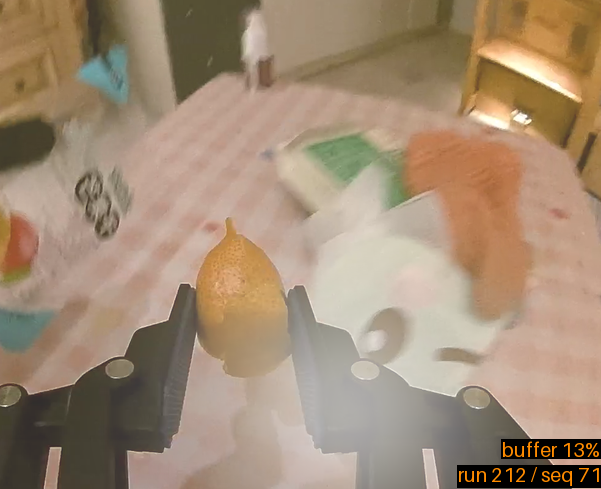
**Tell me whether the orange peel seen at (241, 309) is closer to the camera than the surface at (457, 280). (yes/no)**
Yes

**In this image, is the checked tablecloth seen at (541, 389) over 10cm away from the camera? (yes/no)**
Yes

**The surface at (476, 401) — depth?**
Maybe 7.6cm.

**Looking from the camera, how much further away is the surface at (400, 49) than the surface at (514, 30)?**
The surface at (400, 49) is 61.9cm farther back.

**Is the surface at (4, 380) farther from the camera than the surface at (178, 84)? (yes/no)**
No

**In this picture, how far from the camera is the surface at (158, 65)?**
101.9cm.

